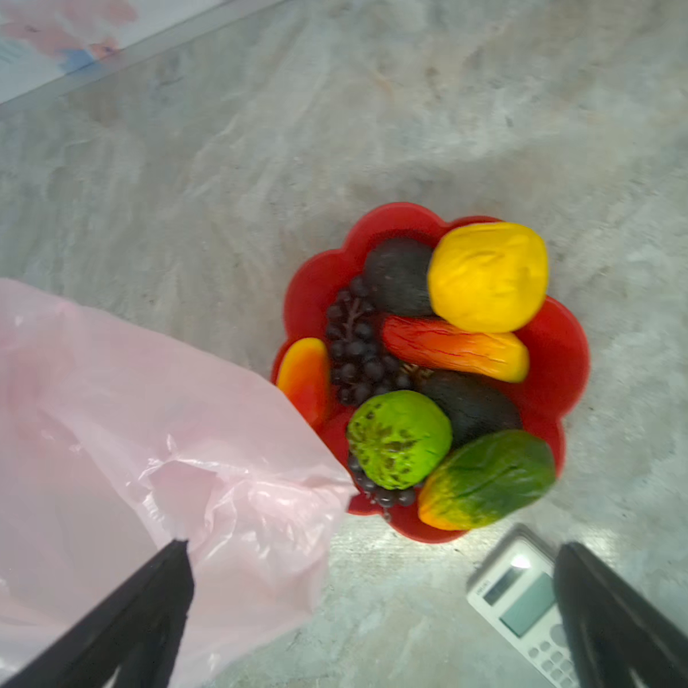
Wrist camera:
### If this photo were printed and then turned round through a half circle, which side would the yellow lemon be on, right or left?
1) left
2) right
1) left

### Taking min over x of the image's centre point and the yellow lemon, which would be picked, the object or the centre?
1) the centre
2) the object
1) the centre

